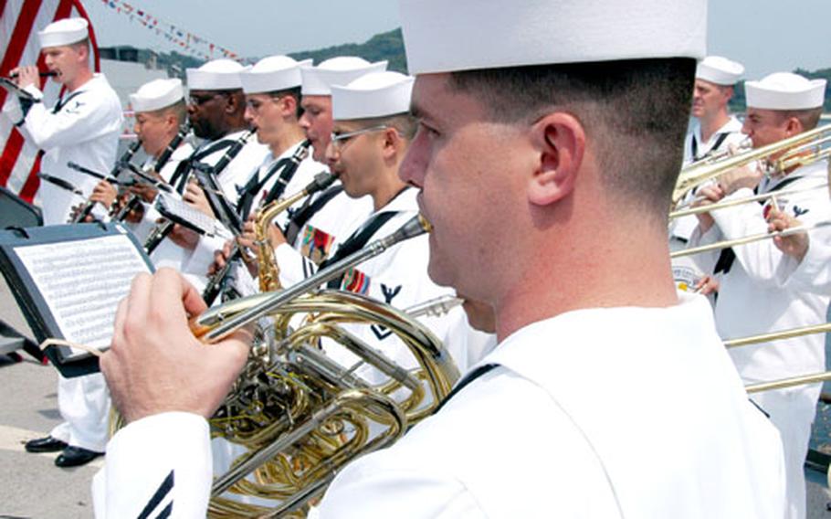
Query: If you stretched a string from the eyeglasses at <346, 136> straight to the white sailor cap at <336, 74>, how long would it be? (in m)
Result: 0.86 meters
Query: Which is larger in absolute terms, the eyeglasses at <346, 136> or the white sailor cap at <336, 74>?
Result: the white sailor cap
Query: What distance separates the eyeglasses at <346, 136> from the camera? (in m)
Result: 4.06 meters
Query: How far does the camera sit from the white sailor cap at <336, 74>? (in m)
Result: 4.88 meters
